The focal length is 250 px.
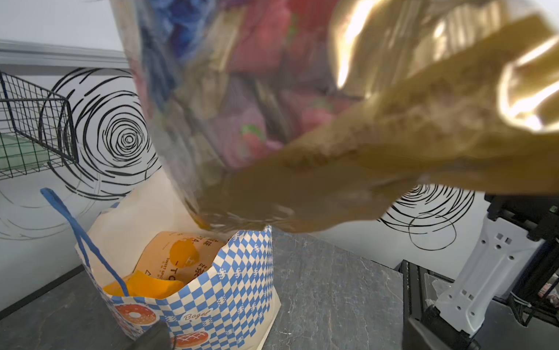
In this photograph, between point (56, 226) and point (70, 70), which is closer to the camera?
point (70, 70)

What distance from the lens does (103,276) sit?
1.051 ft

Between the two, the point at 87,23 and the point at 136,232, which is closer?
the point at 136,232

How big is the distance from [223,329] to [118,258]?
0.216 meters

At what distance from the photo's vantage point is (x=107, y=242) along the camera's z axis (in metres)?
0.377

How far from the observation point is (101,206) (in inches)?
24.23

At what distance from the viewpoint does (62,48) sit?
44.7 cm

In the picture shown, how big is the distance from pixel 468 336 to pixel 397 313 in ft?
0.683

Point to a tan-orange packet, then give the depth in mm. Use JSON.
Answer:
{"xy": [182, 257], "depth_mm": 463}

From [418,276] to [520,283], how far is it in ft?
0.814

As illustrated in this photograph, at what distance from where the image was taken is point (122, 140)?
0.624m

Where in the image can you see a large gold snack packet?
[318,100]

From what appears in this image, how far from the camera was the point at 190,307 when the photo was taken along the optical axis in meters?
0.282

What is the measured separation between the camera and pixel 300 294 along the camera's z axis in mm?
584

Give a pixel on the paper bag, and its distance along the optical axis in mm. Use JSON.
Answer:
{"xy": [228, 291], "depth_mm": 311}

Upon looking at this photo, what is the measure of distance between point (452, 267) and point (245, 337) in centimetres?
65.5

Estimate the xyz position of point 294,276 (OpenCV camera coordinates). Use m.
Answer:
(0.042, 0.252, 0.632)

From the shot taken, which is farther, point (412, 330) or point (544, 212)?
point (544, 212)

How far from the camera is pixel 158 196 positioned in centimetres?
48.7

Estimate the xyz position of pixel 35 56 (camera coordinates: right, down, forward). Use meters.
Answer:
(-0.390, -0.176, 0.418)
